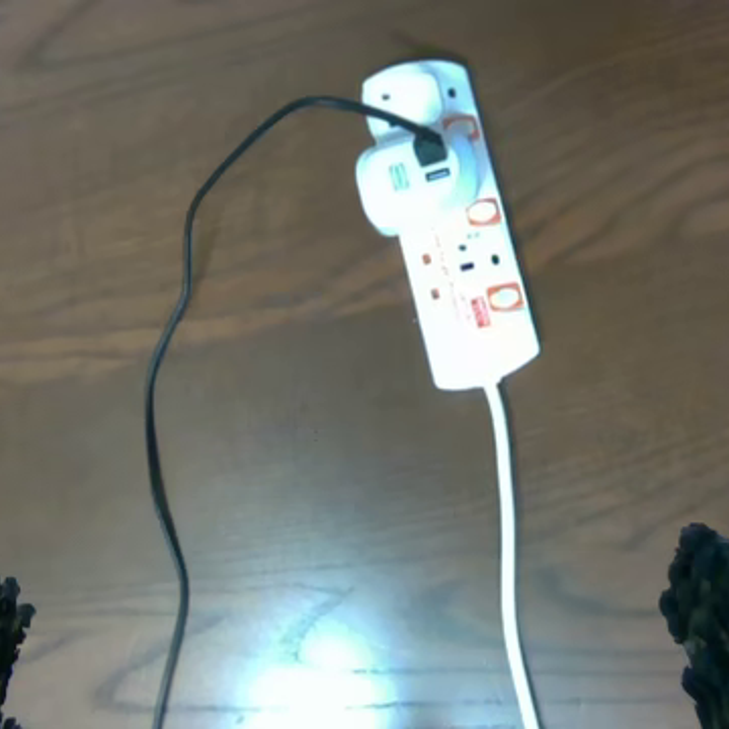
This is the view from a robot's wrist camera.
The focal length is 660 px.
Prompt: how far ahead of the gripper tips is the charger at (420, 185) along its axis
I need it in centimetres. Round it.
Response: 31

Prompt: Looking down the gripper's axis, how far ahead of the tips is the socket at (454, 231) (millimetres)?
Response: 326

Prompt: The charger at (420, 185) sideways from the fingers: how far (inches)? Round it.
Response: 2 to the right

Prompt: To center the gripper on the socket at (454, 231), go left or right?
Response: right

